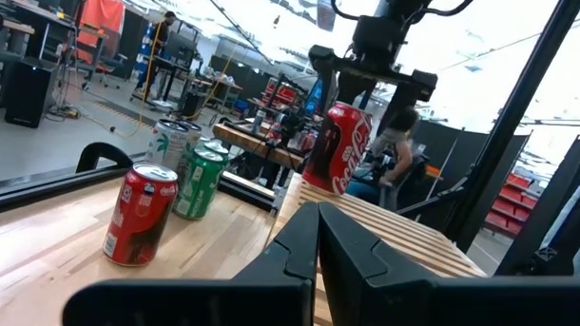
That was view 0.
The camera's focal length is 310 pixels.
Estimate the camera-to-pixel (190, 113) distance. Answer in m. Roughly 5.67 meters.
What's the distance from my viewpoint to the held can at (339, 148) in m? Roughly 0.42 meters.
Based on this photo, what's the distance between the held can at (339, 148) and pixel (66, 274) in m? Roughly 0.36 meters.
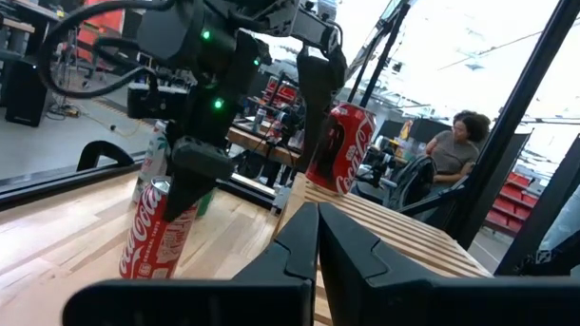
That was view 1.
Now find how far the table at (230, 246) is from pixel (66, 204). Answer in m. Roughly 0.26 meters.
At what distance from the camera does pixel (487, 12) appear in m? Roughly 4.18 meters.
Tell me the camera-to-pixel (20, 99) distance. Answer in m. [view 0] Roughly 2.97 meters.
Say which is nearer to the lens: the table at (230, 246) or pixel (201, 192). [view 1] Pixel (201, 192).
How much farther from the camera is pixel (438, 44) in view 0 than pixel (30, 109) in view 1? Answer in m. 1.65 meters.
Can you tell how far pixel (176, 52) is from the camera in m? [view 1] Roughly 0.26 meters.
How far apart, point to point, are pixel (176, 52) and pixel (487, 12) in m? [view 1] Roughly 5.21 meters.
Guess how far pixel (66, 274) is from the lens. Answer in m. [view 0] Roughly 0.35 meters.
